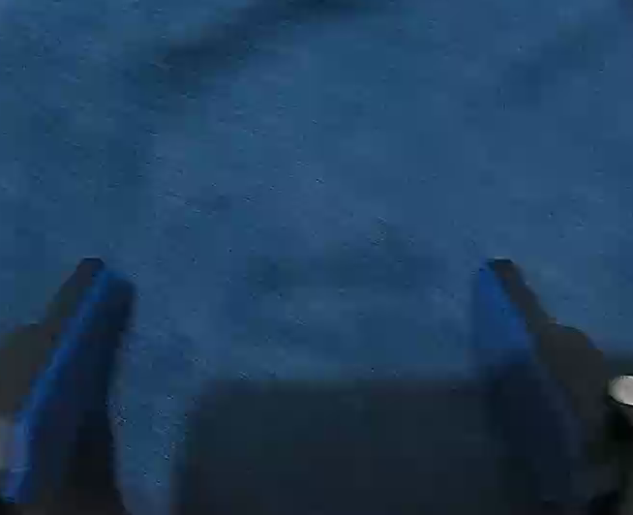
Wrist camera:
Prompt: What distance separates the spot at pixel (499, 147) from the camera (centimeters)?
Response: Roughly 13.2 cm from the viewpoint.

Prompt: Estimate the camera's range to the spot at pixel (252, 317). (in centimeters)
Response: Roughly 12.2 cm.

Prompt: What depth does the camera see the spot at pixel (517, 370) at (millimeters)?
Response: Looks like 90 mm.

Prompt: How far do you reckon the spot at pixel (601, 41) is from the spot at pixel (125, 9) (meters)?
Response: Close to 0.123 m.

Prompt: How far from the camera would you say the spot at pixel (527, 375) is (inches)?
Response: About 3.4 in.

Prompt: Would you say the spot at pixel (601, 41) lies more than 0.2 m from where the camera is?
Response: no

